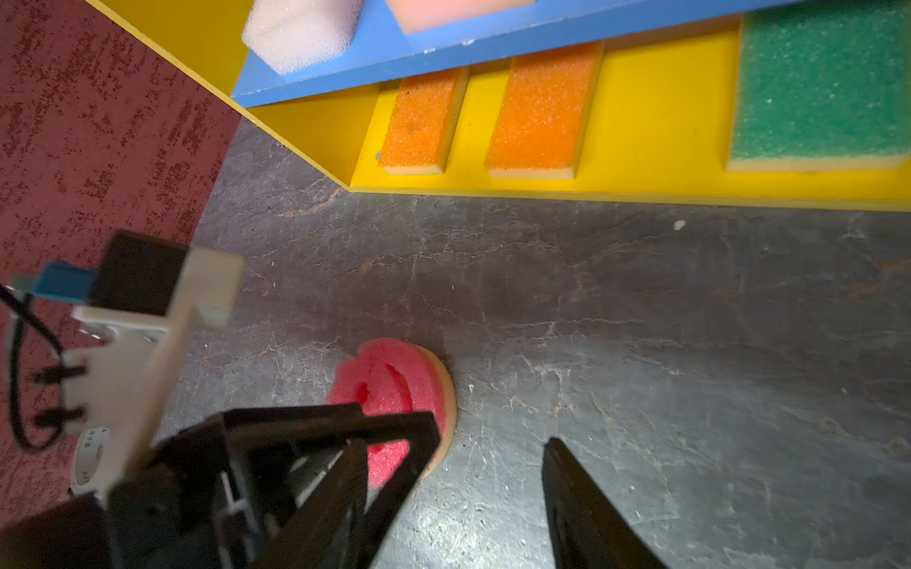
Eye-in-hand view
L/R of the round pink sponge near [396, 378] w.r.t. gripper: Left.
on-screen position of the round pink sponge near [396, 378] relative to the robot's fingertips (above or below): Above.
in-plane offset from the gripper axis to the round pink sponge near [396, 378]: Left by 1 inch / down by 3 inches.
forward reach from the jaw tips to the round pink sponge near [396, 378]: 5 inches.
